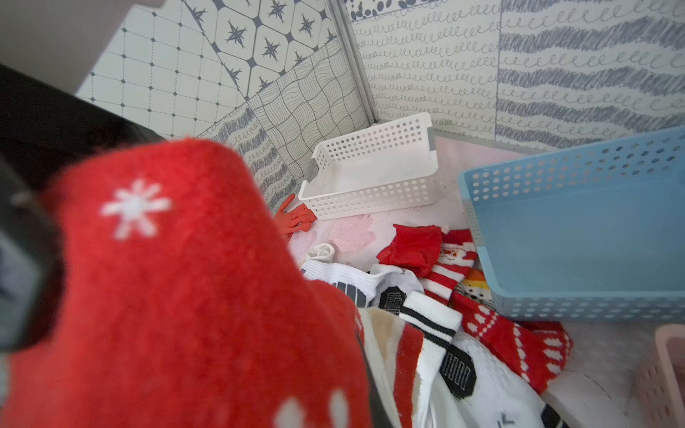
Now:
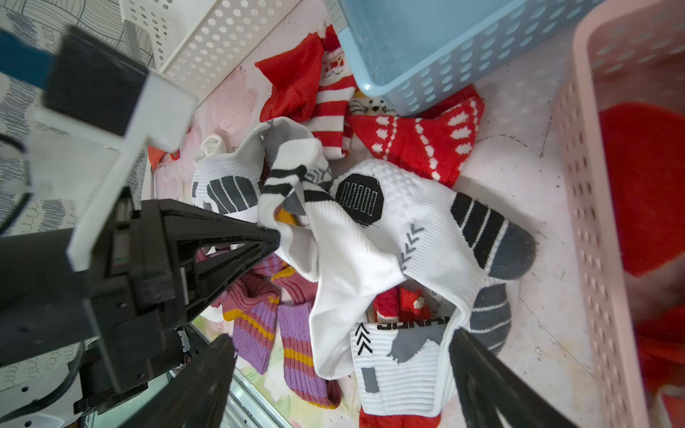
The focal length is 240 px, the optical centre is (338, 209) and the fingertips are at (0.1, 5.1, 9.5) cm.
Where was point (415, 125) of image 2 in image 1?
[513, 328]
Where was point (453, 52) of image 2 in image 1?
[560, 299]
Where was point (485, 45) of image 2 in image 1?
[581, 304]
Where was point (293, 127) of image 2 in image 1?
[413, 280]
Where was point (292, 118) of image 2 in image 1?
[414, 274]
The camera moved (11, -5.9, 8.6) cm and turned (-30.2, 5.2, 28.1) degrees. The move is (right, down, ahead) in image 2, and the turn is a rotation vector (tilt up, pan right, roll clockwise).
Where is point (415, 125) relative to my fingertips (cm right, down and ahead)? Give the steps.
In image 1: (513, 328)
Lens distortion: small
With the camera's turn undone = (513, 328) rotated by (30.2, -5.2, -28.1) degrees = (481, 113)
Parallax in x = 481 - 415 = 66 px
Pixels from centre = 481 - 338 = 143 px
Depth = (focal length × move right - pixels from centre × move ahead) / parallax = (240 × 11 - 143 × 8.6) / 66 = (2640 - 1229.8) / 66 = 1410.2 / 66 = 21.4 cm
Right of the camera ≈ 6.8 cm
Down from the camera ≈ -6.9 cm
Offset = (right, down, depth) - fingertips = (6.8, -6.9, 21.4) - (0.1, 5.1, 9.5) = (6.7, -12.0, 11.9) cm
Would the fingertips close on that exact spot? no
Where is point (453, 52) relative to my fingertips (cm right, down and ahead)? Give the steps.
In image 1: (560, 299)
Lens distortion: small
With the camera's turn undone = (560, 299) rotated by (30.2, -5.2, -28.1) degrees = (520, 64)
Parallax in x = 520 - 453 = 67 px
Pixels from centre = 520 - 338 = 182 px
Depth = (focal length × move right - pixels from centre × move ahead) / parallax = (240 × 11 - 182 × 8.6) / 67 = (2640 - 1565.2) / 67 = 1074.8 / 67 = 16.0 cm
Right of the camera ≈ 7.7 cm
Down from the camera ≈ -9.7 cm
Offset = (right, down, depth) - fingertips = (7.7, -9.7, 16.0) - (0.1, 5.1, 9.5) = (7.6, -14.8, 6.5) cm
Would the fingertips close on that exact spot? no
